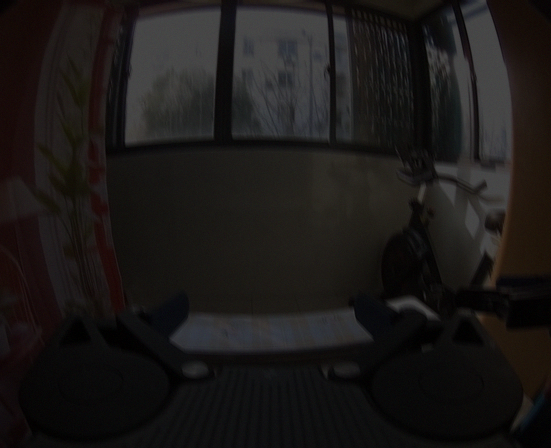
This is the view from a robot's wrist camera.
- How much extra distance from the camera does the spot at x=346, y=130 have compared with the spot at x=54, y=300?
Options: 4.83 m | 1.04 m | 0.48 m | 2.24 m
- 1.04 m
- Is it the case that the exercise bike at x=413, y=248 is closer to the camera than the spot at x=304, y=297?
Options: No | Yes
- Yes
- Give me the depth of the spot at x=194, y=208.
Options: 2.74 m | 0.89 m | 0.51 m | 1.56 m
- 1.56 m
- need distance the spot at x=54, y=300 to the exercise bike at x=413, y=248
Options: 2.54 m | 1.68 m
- 1.68 m
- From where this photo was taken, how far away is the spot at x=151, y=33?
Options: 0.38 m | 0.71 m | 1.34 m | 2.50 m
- 1.34 m
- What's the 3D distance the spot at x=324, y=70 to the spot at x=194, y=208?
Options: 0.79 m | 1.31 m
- 1.31 m
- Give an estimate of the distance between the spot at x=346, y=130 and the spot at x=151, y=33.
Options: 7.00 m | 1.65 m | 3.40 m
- 1.65 m
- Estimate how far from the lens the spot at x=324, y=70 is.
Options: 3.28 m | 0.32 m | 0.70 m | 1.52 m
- 1.52 m
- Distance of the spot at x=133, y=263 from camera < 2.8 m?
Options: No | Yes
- Yes
